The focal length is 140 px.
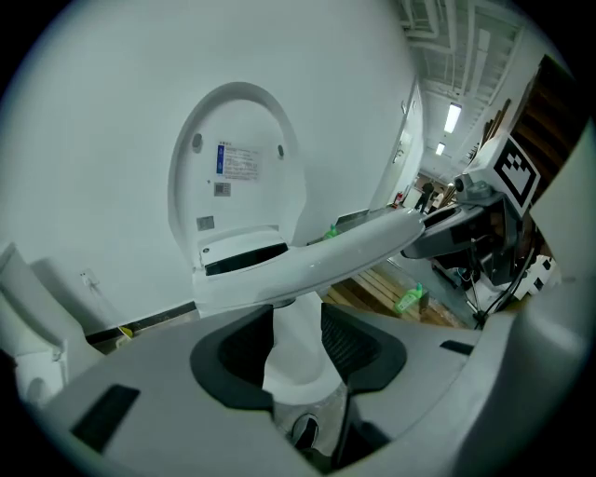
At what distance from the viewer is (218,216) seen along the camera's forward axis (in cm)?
41.6

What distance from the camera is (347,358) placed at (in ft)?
0.206

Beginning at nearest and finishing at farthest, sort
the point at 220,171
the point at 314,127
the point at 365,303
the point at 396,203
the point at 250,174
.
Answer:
the point at 220,171
the point at 250,174
the point at 314,127
the point at 365,303
the point at 396,203

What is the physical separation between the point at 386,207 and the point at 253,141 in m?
3.728

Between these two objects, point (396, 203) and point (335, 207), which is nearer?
point (335, 207)

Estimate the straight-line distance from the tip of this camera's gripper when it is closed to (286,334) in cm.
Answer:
58.1

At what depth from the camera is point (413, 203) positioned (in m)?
3.874

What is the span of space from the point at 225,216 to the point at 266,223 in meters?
0.170

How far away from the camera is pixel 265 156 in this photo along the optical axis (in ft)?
1.440

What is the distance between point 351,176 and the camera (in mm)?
1157

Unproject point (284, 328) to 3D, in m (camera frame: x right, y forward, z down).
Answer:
(-0.057, 0.569, 0.416)

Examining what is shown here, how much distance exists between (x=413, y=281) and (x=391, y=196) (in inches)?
105.23

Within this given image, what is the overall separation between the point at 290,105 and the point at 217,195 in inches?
18.42

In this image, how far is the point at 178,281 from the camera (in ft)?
1.715

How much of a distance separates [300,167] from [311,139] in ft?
0.993

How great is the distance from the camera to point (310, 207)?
98.6cm

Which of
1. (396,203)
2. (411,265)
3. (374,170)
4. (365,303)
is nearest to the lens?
(365,303)

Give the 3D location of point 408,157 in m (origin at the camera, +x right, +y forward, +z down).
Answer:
(2.374, 2.306, -1.681)

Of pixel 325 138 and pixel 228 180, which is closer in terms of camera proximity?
pixel 228 180

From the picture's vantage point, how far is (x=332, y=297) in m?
0.973

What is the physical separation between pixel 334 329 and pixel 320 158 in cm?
89.5

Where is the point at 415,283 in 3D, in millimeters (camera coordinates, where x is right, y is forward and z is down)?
(1041, 985, 415)

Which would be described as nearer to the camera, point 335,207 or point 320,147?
point 320,147

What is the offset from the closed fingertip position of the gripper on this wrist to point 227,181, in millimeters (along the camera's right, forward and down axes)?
(-222, 283, -225)

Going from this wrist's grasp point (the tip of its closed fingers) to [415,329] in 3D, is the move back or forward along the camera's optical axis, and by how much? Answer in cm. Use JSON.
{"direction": "back", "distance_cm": 6.5}

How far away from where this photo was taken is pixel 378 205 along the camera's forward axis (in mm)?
2429

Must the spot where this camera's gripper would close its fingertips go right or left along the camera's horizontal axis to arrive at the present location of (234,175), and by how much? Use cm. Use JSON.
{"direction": "left", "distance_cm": 20.5}
